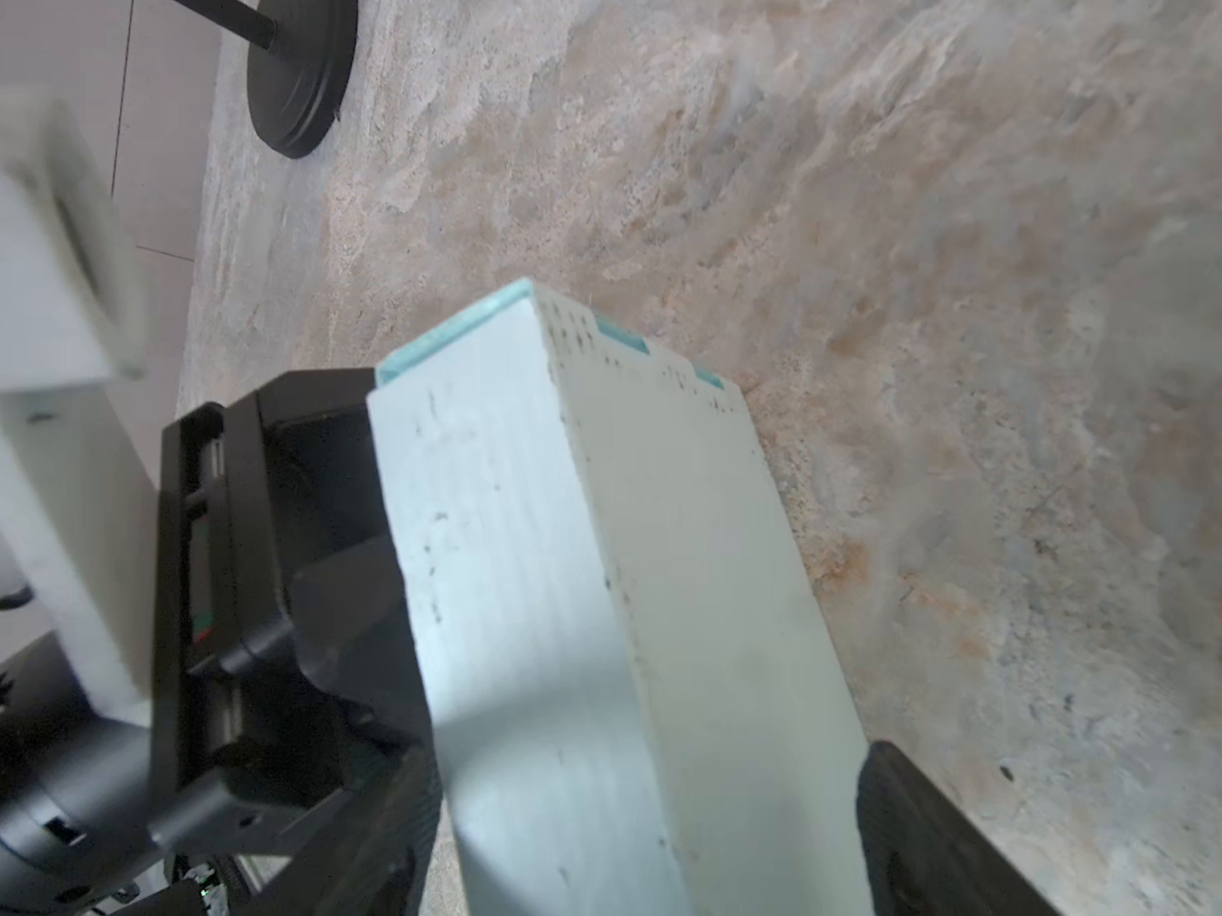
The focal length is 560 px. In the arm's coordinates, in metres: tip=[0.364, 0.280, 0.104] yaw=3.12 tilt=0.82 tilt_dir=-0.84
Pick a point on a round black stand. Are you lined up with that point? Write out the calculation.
Round black stand: pixel (308, 0)
Spot straight below the gripper: (631, 776)
Error right in the image ≈ -0.274 m
Error up in the image ≈ 0.324 m
Image right, in the arm's axes = (cos(yaw), sin(yaw)) = (cos(3.12), sin(3.12)) = (-1.000, 0.022)
Image up, in the arm's axes = (-sin(yaw), cos(yaw)) = (-0.022, -1.000)
Move = error right × image right + error up × image up = -0.274 × (-1.000, 0.022) + 0.324 × (-0.022, -1.000) = (0.267, -0.330) m
Target = tip + move = (0.364, 0.280) + (0.267, -0.330) = (0.631, -0.050) m
Distance to move = √(0.267² + (-0.330)²) = 0.424 m
Lined up (within 0.02 m)? 0.424 ≥ 0.02, so no
